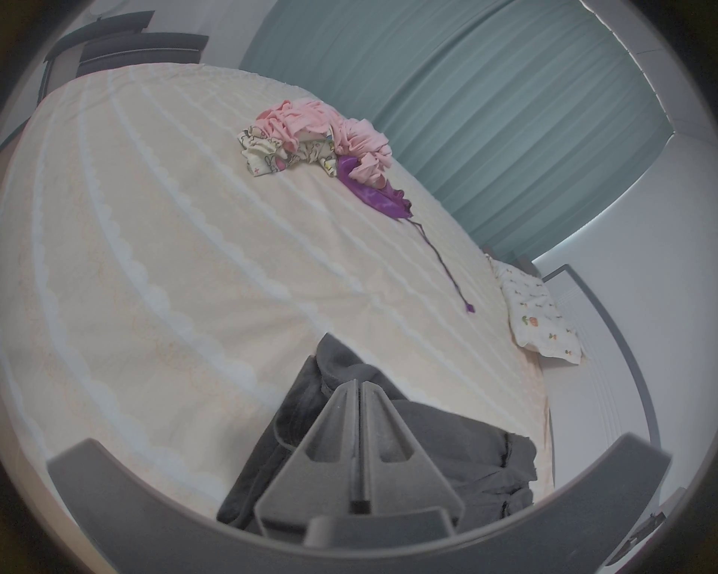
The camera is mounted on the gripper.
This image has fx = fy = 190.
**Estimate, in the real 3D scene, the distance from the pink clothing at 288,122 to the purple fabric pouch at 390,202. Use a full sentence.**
As the crow flies, the pink clothing at 288,122 to the purple fabric pouch at 390,202 is 26.4 centimeters.

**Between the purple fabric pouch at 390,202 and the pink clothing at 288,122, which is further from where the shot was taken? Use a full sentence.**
From the camera's viewpoint, the farther of the pink clothing at 288,122 and the purple fabric pouch at 390,202 is the purple fabric pouch.

